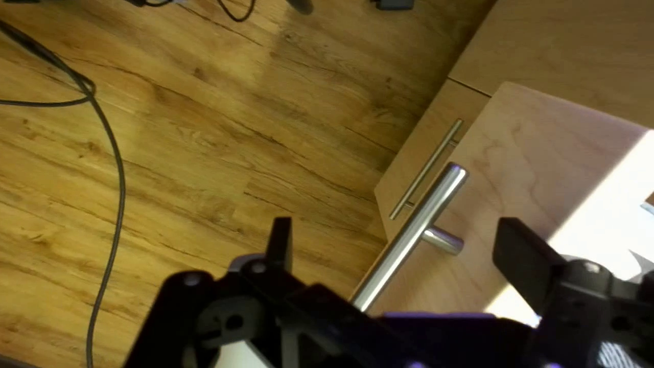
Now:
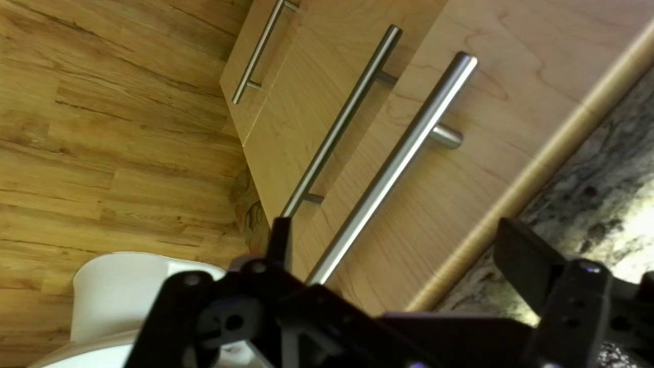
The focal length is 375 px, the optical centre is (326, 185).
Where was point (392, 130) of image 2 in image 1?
hidden
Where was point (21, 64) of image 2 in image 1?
[229, 163]
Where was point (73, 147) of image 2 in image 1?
[247, 228]
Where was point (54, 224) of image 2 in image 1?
hidden
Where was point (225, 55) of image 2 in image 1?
[380, 167]
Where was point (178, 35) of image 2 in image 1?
[345, 148]
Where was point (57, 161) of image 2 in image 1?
[233, 238]
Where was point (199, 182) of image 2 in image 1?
[337, 273]
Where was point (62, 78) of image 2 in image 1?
[253, 176]
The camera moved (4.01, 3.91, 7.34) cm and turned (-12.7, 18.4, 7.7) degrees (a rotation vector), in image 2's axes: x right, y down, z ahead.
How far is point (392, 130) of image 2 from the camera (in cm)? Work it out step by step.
Same point in image 1: hidden, so can't triangulate
Estimated depth ≈ 26.2 cm
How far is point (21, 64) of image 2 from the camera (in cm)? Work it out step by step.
Same point in image 1: (229, 163)
Lens distortion: small
With the camera's turn undone = (229, 163) rotated by (12.7, -18.4, -7.7) degrees = (67, 91)
Parallax in x = 67 − 21 = 46 px
Pixels from centre = 67 − 326 = -259 px
Depth = (focal length × move right − pixels from centre × move ahead) / parallax = (375 × 4.01 − (-259) × 7.34) / 46 = (1503.75 − (-1901.06)) / 46 = 3404.81 / 46 = 74.0 cm
